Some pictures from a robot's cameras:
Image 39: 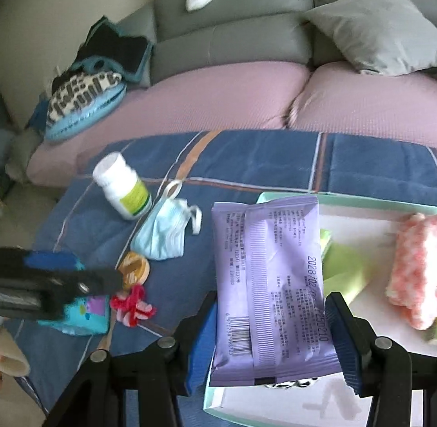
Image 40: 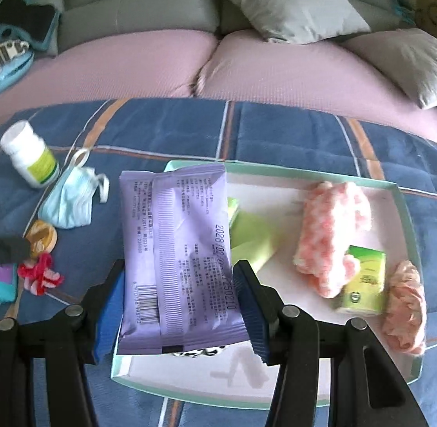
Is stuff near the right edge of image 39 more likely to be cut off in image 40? no
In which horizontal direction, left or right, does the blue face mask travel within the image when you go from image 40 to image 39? right
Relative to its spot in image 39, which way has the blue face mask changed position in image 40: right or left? left
